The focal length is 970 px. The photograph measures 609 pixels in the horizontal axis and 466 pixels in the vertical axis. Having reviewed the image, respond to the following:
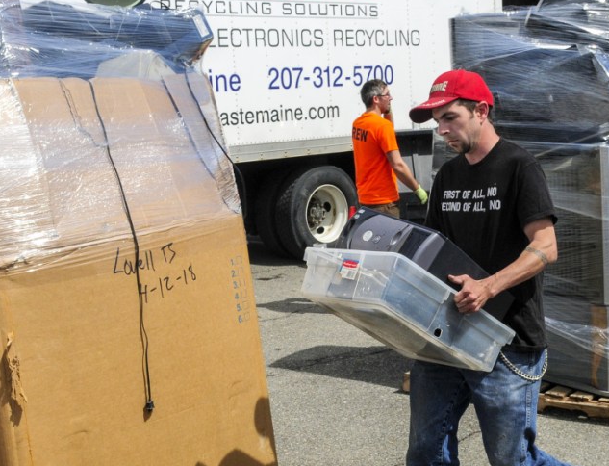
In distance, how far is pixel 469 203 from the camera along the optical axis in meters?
3.43

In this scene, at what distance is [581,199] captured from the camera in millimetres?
5277

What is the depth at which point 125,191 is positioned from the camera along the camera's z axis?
3536mm

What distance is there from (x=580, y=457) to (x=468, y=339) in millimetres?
1870

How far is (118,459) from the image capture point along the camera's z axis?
3.49 meters

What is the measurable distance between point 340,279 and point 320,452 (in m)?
1.97

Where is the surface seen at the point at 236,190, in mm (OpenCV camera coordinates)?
(-278, -174, 3957)

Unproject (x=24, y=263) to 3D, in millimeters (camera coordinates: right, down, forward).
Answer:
(-939, 102, 3254)

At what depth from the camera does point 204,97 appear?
3911 mm

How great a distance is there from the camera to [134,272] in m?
3.51

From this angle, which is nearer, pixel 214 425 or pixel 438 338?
pixel 438 338

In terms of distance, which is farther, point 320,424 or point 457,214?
point 320,424

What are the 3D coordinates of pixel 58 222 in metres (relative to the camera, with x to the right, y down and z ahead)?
(-0.85, -0.03, 3.35)

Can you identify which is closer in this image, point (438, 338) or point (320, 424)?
point (438, 338)

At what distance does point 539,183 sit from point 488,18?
2.70m

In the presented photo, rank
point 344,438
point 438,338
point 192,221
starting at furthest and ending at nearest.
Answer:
1. point 344,438
2. point 192,221
3. point 438,338

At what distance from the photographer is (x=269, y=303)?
8627mm

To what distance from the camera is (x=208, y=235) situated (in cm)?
376

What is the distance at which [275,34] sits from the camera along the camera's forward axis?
31.6ft

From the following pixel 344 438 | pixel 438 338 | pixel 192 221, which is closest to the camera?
pixel 438 338

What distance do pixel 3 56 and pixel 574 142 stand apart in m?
3.17

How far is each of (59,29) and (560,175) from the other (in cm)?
289

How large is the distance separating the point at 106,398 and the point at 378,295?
1.09m
